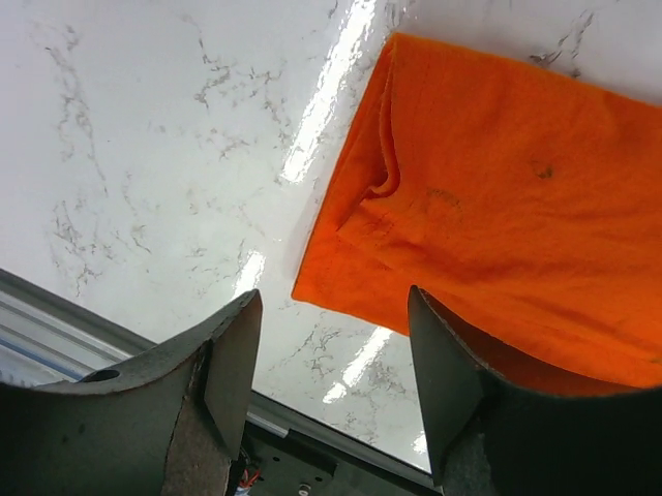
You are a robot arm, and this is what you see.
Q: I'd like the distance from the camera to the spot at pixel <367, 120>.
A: 18.4 centimetres
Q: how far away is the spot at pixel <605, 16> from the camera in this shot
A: 15.2 centimetres
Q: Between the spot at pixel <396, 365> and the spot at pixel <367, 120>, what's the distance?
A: 16.2 centimetres
